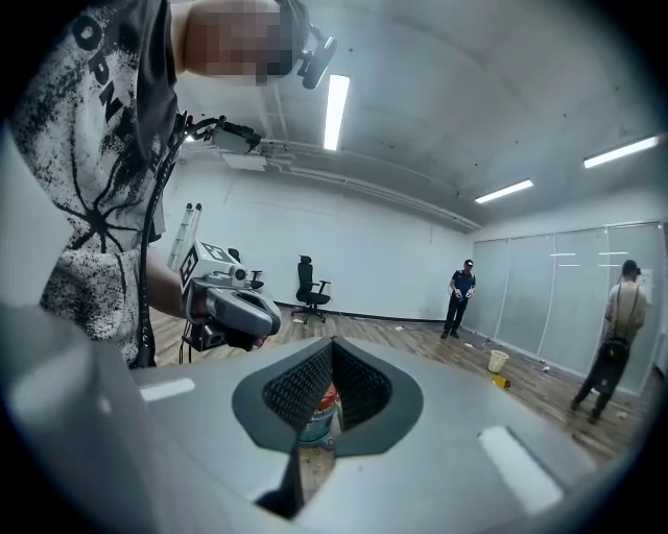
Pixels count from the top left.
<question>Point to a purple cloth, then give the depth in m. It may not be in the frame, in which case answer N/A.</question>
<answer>N/A</answer>
<question>Find the distance between the spot at (333, 164) and the spot at (359, 307). Tell me briefly.</question>
<answer>They're about 3.38m apart.</answer>
<question>Give a pixel on an office chair, and its distance along the optical axis in m. It may not be in the frame, in which case answer N/A.</question>
<answer>(310, 284), 2.99m</answer>
<question>Which object has the greater depth, the spot at (323, 127) or the spot at (270, 211)? Tell me briefly.</question>
<answer>Probably the spot at (270, 211).</answer>
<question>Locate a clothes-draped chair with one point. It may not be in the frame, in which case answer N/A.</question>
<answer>N/A</answer>
